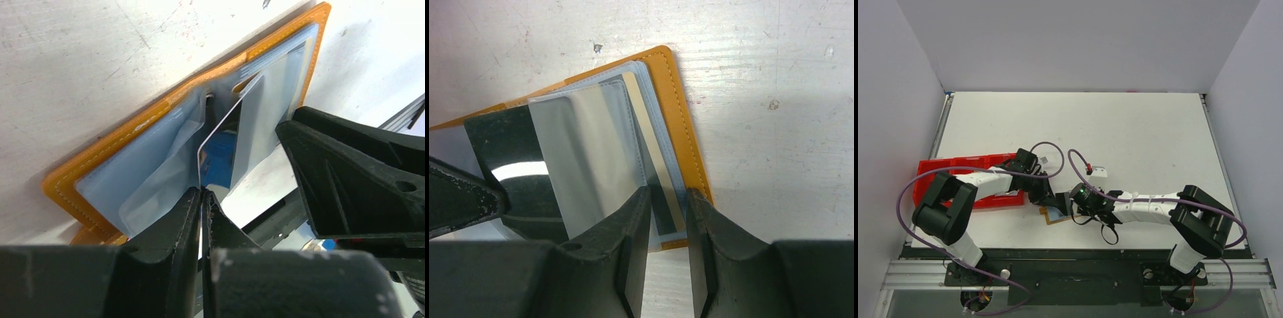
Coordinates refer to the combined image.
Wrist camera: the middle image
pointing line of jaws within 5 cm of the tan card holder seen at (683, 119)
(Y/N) Y
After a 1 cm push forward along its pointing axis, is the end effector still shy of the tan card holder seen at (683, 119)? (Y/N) Y
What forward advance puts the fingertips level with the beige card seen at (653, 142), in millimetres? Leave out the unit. 19
